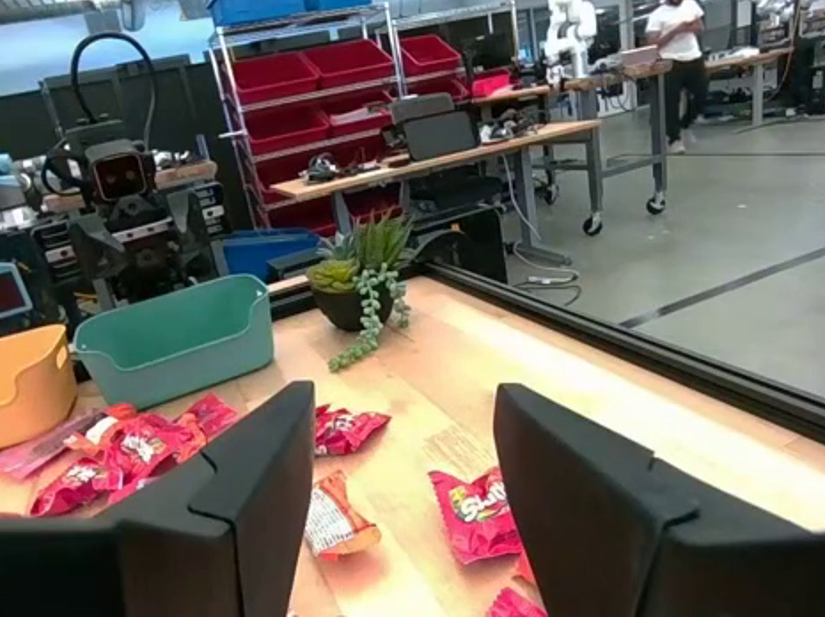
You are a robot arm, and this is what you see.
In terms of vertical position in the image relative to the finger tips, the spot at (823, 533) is further down.
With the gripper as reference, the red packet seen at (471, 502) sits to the right.
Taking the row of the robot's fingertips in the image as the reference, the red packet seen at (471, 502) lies below it.
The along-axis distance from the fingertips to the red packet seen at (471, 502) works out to 177 millimeters.
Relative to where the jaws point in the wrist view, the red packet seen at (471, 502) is 172 millimeters down.
